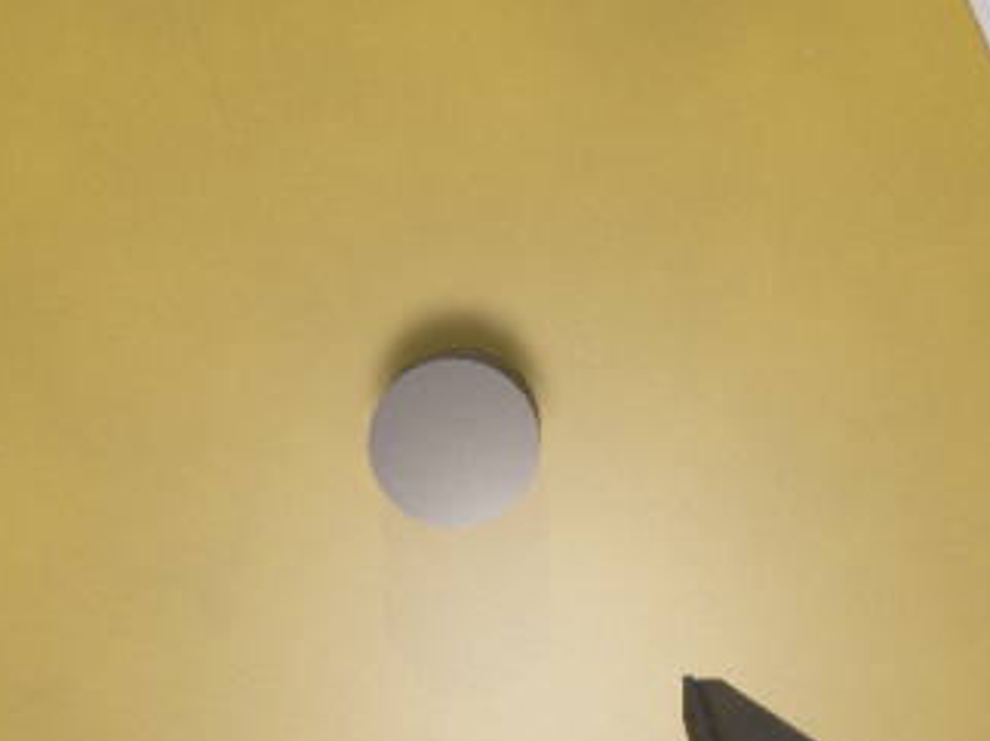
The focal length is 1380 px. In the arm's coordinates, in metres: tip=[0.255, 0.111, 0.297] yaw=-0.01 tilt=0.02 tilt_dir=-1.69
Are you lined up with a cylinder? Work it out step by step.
Cylinder: at (456, 438)
Where the gripper would land: (425, 392)
Offset right in the picture ≈ 0.008 m
Offset up in the picture ≈ -0.013 m
Picture right, in the arm's axes = (cos(yaw), sin(yaw)) = (cos(-0.01), sin(-0.01)) = (1.000, -0.010)
Picture up, in the arm's axes = (-sin(yaw), cos(yaw)) = (0.010, 1.000)
Move = offset right * picture right + offset up * picture up = 0.008 * (1.000, -0.010) + (-0.013) * (0.010, 1.000) = (0.008, -0.013) m
New position = tip + move = (0.255, 0.111) + (0.008, -0.013) = (0.263, 0.098) m
Length of the move = sqrt(0.008^2 + (-0.013)^2) = 0.015 m
Lined up (within 0.02 m)? 0.015 < 0.02, so yes
